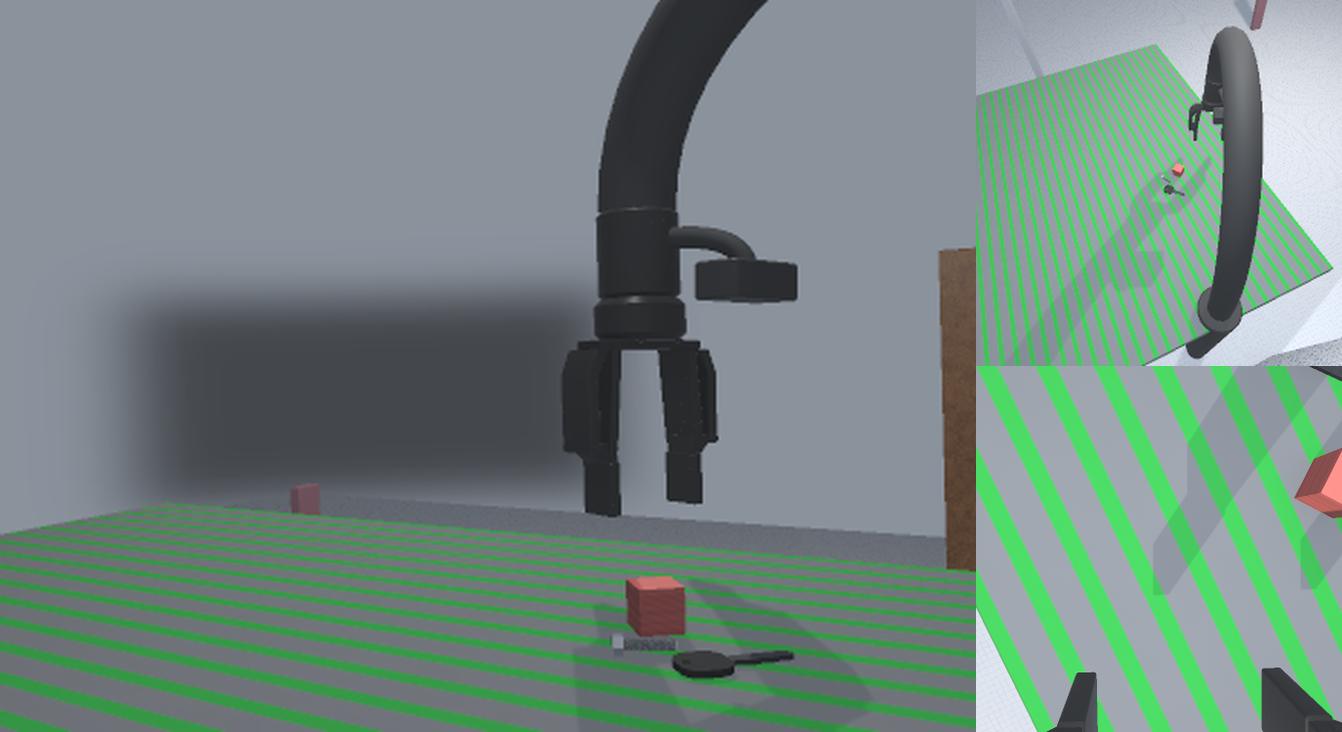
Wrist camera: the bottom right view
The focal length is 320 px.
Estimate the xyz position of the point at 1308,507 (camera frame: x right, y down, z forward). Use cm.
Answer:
(8.0, -2.3, 17.9)

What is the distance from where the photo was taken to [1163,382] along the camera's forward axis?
16.8cm

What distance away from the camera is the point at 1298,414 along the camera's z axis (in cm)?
17.6

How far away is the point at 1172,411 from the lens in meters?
0.17

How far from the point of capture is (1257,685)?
182 mm

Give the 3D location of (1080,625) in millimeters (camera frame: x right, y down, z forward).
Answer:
(-42, 41, 170)

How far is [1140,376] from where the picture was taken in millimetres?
166

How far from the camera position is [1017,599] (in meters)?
0.17

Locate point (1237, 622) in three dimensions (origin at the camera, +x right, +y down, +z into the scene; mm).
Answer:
(42, 39, 179)

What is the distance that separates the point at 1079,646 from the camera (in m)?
0.17

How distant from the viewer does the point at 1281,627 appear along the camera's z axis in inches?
7.15

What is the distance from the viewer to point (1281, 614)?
0.594 ft
